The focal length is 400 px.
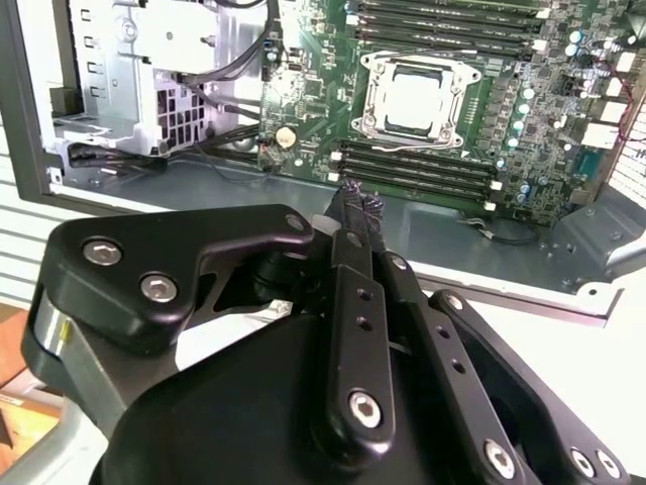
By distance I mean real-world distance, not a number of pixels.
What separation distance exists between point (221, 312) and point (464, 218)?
32.5 cm

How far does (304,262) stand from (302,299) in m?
0.010

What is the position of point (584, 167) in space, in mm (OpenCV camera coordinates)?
(227, -63, 341)

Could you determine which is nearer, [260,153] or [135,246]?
[135,246]

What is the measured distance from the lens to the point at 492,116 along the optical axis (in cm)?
34.4

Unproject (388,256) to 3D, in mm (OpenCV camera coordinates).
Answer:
(21, 5, 125)

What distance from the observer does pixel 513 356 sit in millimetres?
102

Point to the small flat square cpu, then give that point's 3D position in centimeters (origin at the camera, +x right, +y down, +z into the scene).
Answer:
(416,99), at (8.3, -12.3, 34.8)

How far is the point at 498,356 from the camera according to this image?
0.099 meters

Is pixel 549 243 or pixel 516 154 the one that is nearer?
pixel 549 243

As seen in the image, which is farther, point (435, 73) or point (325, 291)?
point (435, 73)

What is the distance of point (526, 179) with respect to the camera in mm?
361

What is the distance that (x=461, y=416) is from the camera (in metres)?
0.068

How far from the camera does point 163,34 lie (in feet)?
0.989

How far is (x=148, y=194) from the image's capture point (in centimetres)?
33.4

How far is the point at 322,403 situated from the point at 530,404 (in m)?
0.053

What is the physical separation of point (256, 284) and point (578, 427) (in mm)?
81

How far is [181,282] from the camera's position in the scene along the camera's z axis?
0.075m

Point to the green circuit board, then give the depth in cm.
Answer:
(515,131), 34.6 cm
